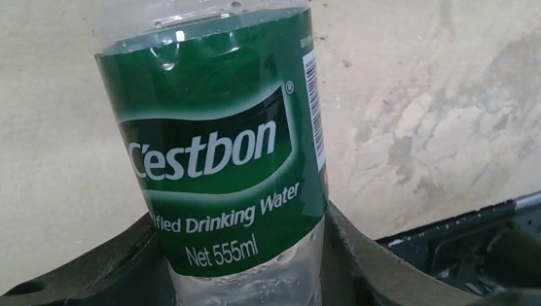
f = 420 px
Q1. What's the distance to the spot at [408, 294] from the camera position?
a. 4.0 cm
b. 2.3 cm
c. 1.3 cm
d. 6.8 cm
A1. d

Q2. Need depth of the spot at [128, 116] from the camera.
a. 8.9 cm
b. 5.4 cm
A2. a

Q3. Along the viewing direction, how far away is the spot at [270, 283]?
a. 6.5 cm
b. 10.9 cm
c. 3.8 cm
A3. b

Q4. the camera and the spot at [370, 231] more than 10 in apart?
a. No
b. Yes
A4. b

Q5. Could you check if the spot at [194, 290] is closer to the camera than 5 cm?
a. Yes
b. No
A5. b

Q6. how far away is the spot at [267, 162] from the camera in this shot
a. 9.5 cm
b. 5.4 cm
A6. a

